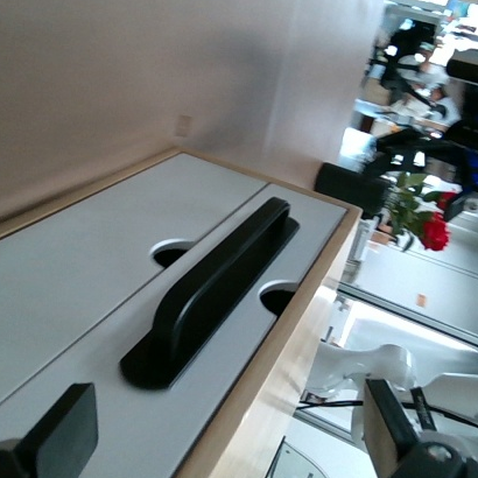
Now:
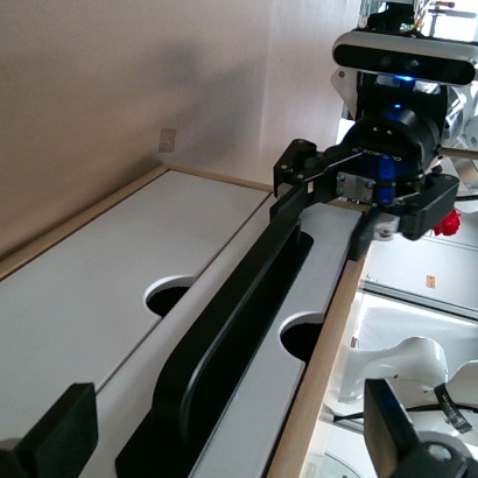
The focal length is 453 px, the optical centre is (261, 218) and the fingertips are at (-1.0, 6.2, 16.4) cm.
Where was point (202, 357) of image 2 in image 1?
[193, 294]
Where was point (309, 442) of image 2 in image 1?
[269, 372]
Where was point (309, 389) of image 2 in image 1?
[276, 336]
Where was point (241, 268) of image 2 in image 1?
[234, 235]
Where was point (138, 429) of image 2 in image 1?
[139, 342]
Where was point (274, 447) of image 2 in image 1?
[242, 370]
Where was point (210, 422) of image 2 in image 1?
[194, 347]
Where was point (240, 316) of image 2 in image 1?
[227, 274]
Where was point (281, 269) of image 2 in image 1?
[268, 245]
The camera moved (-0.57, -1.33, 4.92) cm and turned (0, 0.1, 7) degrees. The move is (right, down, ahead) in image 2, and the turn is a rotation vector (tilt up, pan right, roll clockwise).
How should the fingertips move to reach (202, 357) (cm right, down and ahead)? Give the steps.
In image 1: (193, 294)
Lens distortion: small
Corrected for the turn = (193, 294) rotated by (0, -0.1, -7) degrees = (202, 302)
Parallax in y = 302 - 357 = -55 px
Pixels from centre = 302 - 218 = 84 px
Depth = (focal length * move down - pixels from centre * move ahead) / parallax = (453 * (-1.33) - 84 * 4.92) / (-55) = (-602.49 - 413.28) / (-55) = -1015.77 / (-55) = 18.5 cm
Right of the camera = (x - centre x) * depth / focal length = (202 - 261) * 18.5 / 453 = -2.4 cm
Down from the camera = (y - centre y) * depth / focal length = (357 - 218) * 18.5 / 453 = 5.7 cm
Offset = (right, down, depth) - fingertips = (-2.4, 5.7, 18.5) - (-1.0, 6.2, 16.4) = (-1.4, -0.5, 2.1) cm
Would closing now pinch that exact spot? no
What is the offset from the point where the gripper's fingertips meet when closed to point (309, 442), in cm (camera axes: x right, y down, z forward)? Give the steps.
In image 1: (269, 372)
Lens distortion: small
Corrected for the turn = (269, 372) rotated by (0, -0.1, -7) degrees = (287, 370)
Parallax in y = 370 - 442 = -72 px
Pixels from centre = 370 - 218 = 152 px
Depth = (focal length * move down - pixels from centre * move ahead) / parallax = (453 * (-1.33) - 152 * 4.92) / (-72) = (-602.49 - 747.84) / (-72) = -1350.33 / (-72) = 18.8 cm
Right of the camera = (x - centre x) * depth / focal length = (309 - 261) * 18.8 / 453 = 2.0 cm
Down from the camera = (y - centre y) * depth / focal length = (442 - 218) * 18.8 / 453 = 9.3 cm
Offset = (right, down, depth) - fingertips = (2.0, 9.3, 18.8) - (-1.0, 6.2, 16.4) = (3.0, 3.1, 2.4) cm
Would closing now pinch that exact spot? no
